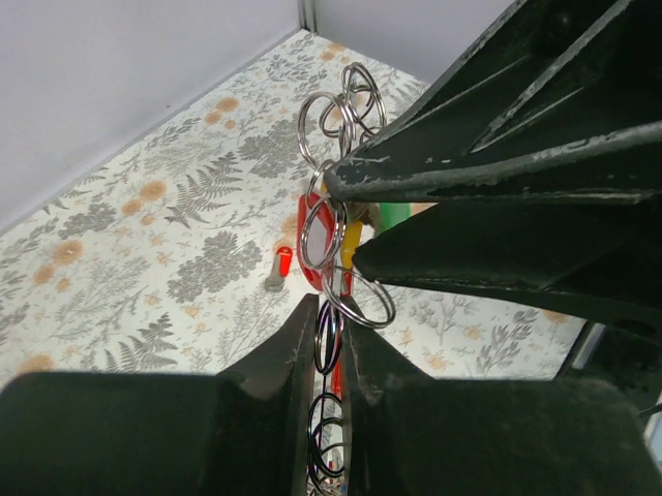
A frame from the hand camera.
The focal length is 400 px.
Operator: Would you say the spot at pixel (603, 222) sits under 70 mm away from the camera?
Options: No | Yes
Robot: No
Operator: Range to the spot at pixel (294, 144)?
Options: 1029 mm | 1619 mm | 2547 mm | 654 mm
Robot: 654 mm
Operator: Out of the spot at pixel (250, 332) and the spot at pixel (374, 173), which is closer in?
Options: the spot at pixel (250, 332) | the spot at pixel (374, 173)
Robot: the spot at pixel (374, 173)
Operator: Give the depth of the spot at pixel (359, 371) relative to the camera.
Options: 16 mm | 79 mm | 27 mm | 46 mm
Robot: 79 mm
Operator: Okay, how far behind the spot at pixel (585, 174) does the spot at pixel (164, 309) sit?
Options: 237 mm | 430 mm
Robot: 430 mm
